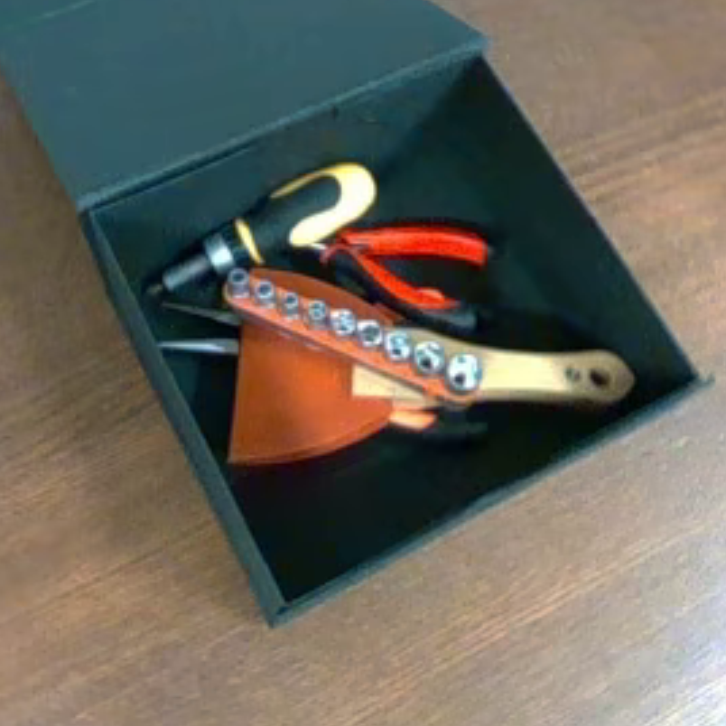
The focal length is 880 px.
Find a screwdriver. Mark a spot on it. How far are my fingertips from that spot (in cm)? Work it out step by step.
Where the fingertips would meet: at (329, 671), depth ≈ 9.5 cm
Screwdriver: at (326, 196), depth ≈ 41.1 cm
Forward = object depth − fingertip depth = 41.1 − 9.5 = 31.6 cm
Right of the fingertips ≈ -0.4 cm
Down from the fingertips ≈ -11.0 cm
Straight-line distance = √(forward² + right² + down²) = √(31.6² + (-0.4)² + (-11.0)²) = 33.5 cm
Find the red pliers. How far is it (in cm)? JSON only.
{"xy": [418, 239], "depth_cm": 43.9}
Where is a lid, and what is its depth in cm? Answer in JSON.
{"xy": [182, 20], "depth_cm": 45.6}
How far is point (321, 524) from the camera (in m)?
0.403
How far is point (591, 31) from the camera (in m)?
0.514
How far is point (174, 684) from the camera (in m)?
0.377
